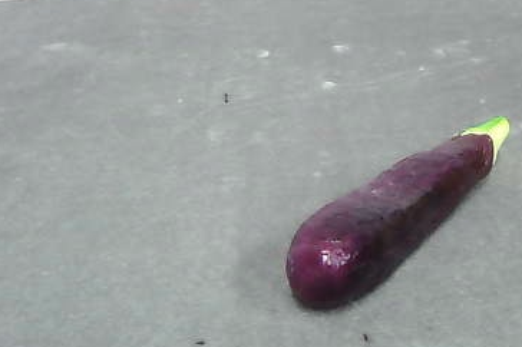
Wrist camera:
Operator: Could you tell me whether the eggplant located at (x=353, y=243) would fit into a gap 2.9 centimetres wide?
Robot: Nope
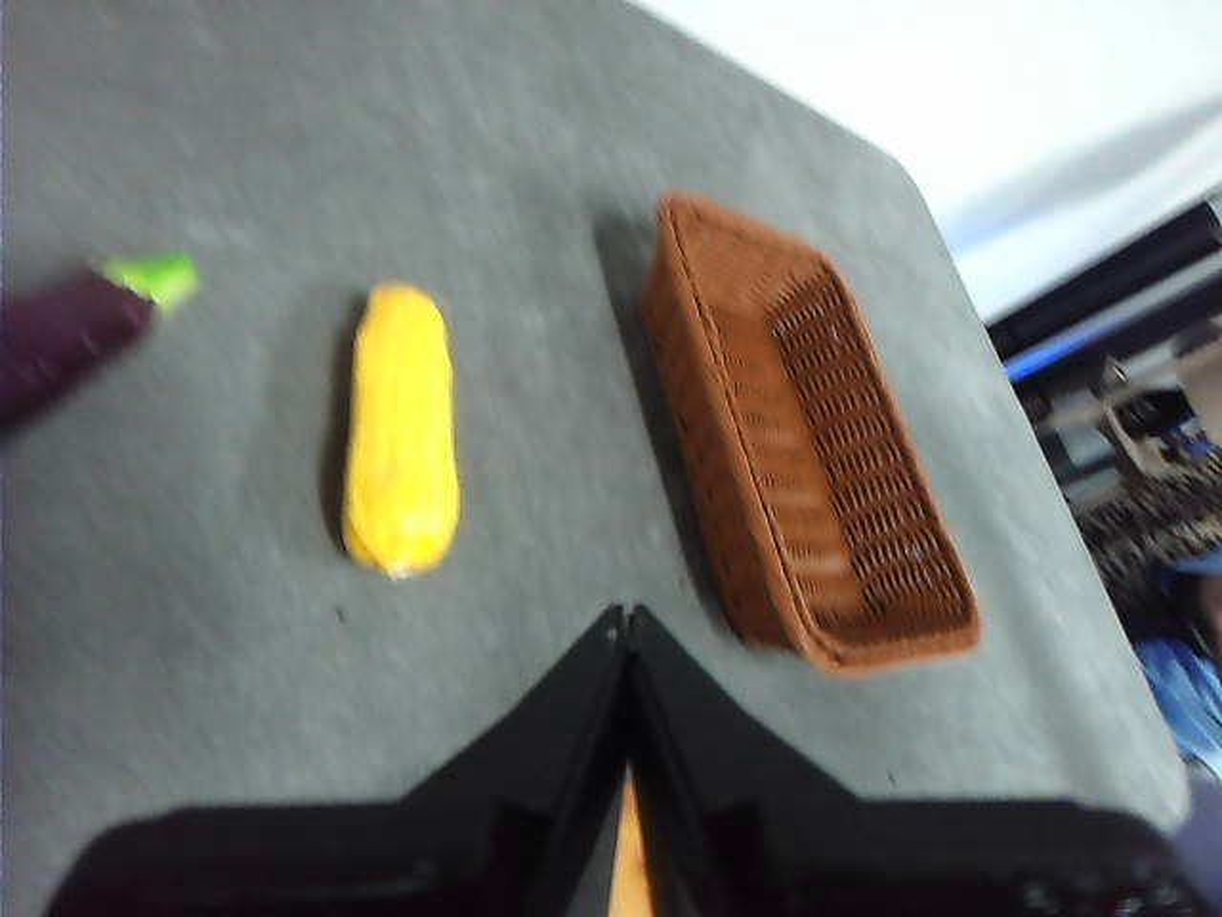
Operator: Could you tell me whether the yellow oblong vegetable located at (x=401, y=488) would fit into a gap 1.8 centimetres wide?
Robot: Nope
